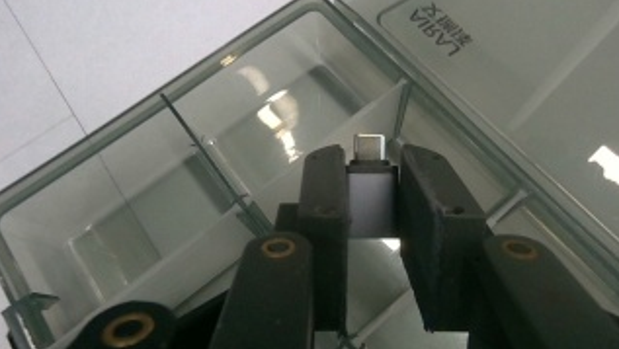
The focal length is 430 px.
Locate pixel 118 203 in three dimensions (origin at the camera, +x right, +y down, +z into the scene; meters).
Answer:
(-0.075, 0.011, 0.172)

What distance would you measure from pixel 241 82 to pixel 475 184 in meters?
0.107

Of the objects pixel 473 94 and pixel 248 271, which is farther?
pixel 473 94

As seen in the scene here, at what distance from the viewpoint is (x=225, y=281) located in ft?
0.504

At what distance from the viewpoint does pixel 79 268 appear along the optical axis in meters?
0.164

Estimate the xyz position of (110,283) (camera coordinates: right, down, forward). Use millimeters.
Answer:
(-73, 40, 161)

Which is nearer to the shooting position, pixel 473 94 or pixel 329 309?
pixel 329 309

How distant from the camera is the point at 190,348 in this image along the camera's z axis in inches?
2.64

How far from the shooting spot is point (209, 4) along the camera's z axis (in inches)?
7.99

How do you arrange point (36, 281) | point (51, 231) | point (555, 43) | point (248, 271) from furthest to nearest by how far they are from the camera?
point (555, 43) > point (51, 231) > point (36, 281) > point (248, 271)

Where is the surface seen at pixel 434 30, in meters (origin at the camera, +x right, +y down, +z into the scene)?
(0.056, -0.065, 0.186)

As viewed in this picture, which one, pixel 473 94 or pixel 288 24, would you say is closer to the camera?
pixel 288 24

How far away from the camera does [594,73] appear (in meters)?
0.171

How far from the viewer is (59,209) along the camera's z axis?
14.8 centimetres

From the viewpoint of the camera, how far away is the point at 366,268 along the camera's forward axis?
153 mm

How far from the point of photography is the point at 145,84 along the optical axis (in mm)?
191

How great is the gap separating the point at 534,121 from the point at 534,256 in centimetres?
11.9

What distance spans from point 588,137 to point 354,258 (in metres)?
0.105

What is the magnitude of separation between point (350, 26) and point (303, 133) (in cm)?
5.0

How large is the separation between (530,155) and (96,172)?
0.523ft

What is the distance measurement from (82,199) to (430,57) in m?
0.148

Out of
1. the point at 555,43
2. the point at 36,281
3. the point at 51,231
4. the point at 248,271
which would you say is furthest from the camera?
the point at 555,43

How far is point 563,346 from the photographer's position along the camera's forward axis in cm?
4.9
